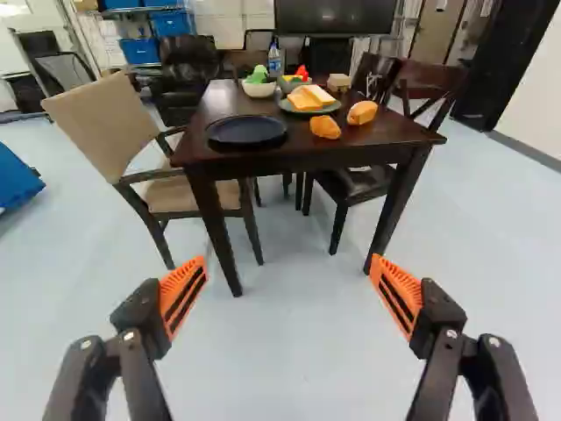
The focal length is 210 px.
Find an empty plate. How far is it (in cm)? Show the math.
Position in the image: (246, 130)
Endpoints: (207, 135), (286, 131)
Size in pixels = √((286 - 207)² + (135 - 131)²) = 79 px
Real size ≈ 23.2 cm
Depth = focal length · real size / size in pixels = 210 · 23.2 / 79 = 61.7 cm
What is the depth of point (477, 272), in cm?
108.9
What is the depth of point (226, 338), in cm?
83.3
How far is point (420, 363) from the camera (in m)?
0.789
